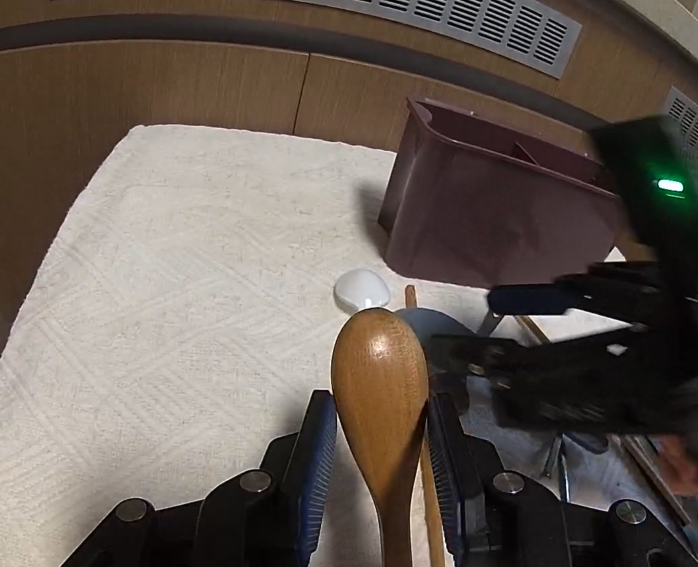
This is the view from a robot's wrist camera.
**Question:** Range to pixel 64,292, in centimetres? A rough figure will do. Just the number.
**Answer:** 21

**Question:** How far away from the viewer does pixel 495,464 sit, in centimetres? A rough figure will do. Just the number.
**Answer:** 9

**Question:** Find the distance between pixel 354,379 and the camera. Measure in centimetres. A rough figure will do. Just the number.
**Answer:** 12

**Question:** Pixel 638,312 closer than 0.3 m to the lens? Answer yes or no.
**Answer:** Yes.

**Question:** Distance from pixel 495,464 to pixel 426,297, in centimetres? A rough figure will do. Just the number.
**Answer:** 20

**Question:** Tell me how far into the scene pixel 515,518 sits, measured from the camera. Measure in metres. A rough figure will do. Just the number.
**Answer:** 0.07

